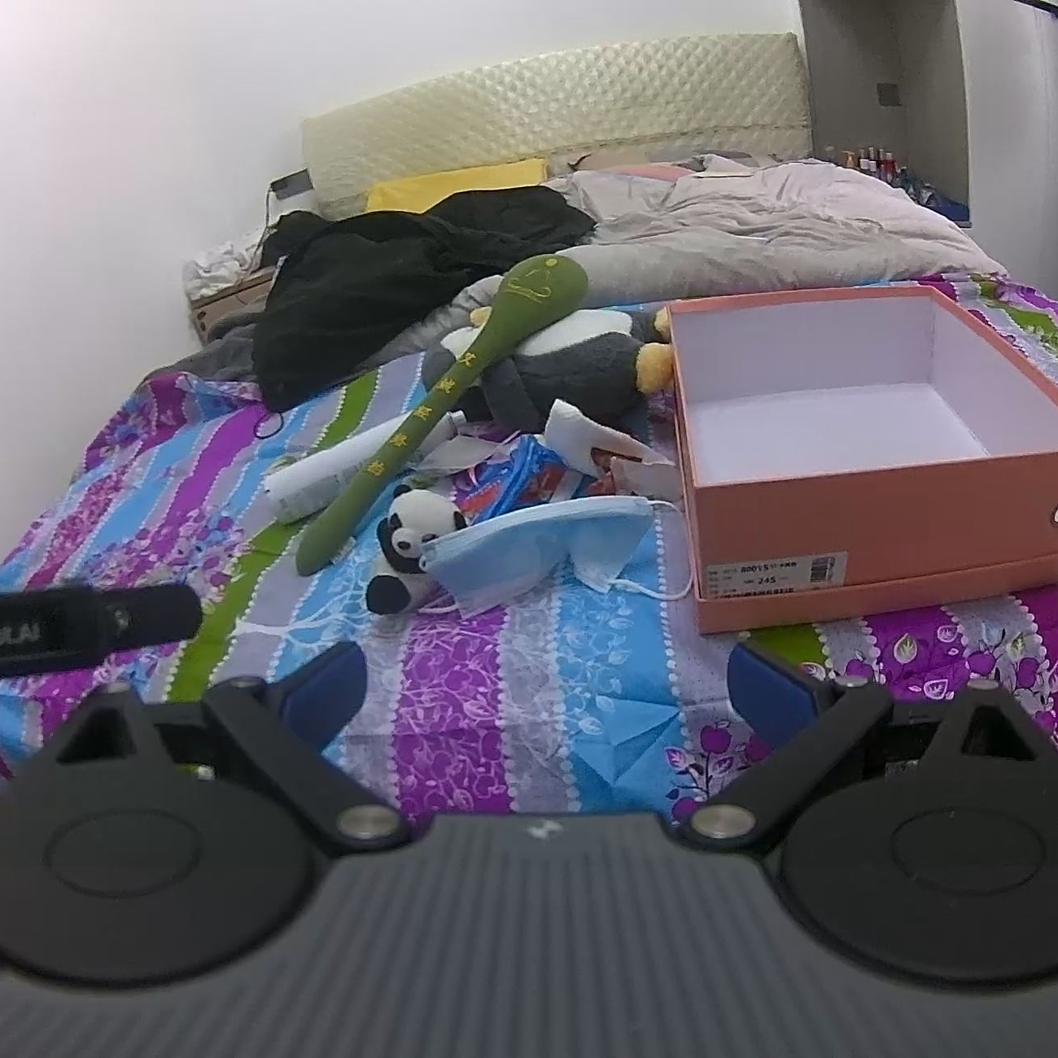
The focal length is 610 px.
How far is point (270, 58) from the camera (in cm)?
165.8
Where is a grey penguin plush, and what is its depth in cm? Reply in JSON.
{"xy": [563, 367], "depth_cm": 59.4}
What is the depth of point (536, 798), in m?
0.344
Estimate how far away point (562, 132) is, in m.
1.815
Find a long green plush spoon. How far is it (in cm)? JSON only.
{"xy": [417, 423], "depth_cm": 59.4}
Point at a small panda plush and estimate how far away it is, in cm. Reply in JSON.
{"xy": [408, 548], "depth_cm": 43.8}
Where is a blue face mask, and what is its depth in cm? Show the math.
Position in the image: (539, 548)
Edges: (424, 565), (638, 548)
Apparent size = √((638 - 424)² + (565 - 548)²) = 215 px
Actual size ≈ 16.2 cm
Depth = focal length · actual size / apparent size = 610 · 16.2 / 215 = 46.0 cm
